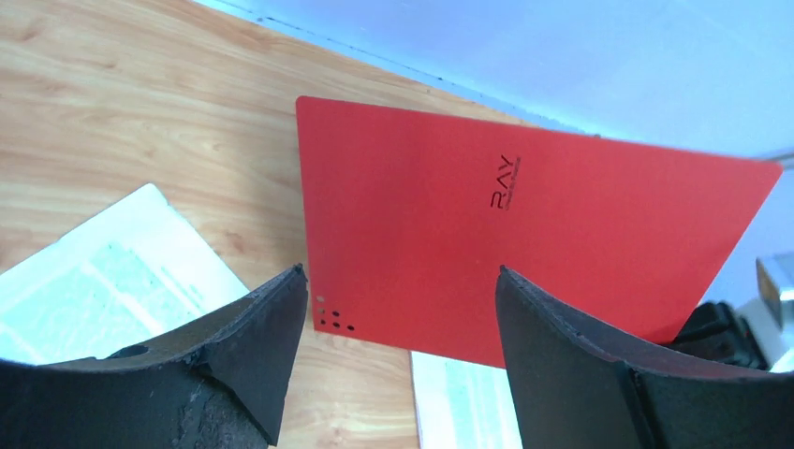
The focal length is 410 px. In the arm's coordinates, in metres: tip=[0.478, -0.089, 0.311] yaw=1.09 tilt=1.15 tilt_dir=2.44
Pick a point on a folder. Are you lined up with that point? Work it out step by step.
Folder: pixel (524, 243)
Where the gripper would land, going straight down: (267, 298)
Offset right in the picture ~ 0.140 m
Offset up in the picture ~ 0.037 m
Picture right, in the arm's axes = (cos(yaw), sin(yaw)) = (cos(1.09), sin(1.09)) = (0.462, 0.887)
Picture up, in the arm's axes = (-sin(yaw), cos(yaw)) = (-0.887, 0.462)
Move = offset right * picture right + offset up * picture up = 0.140 * (0.462, 0.887) + 0.037 * (-0.887, 0.462) = (0.032, 0.141) m
Goal = tip + move = (0.478, -0.089) + (0.032, 0.141) = (0.510, 0.052) m
Distance to move = sqrt(0.032**2 + 0.141**2) = 0.145 m
Lined up (within 0.02 m)? 0.145 >= 0.02, so no
